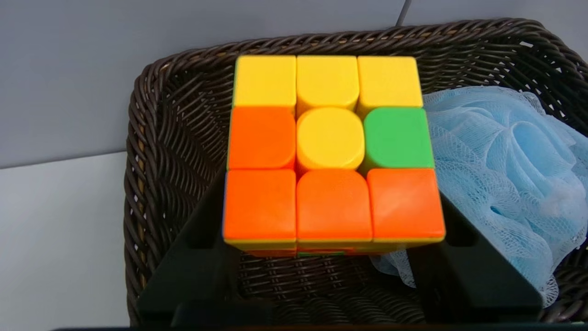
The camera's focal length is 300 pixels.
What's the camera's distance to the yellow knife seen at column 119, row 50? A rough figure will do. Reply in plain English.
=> I don't see any yellow knife in this image.
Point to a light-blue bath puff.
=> column 505, row 156
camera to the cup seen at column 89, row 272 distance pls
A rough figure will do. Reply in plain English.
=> No cup in view, so I can't say.
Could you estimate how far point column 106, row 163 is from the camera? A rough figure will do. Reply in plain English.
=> The picture puts point column 106, row 163 at a depth of 27 centimeters.
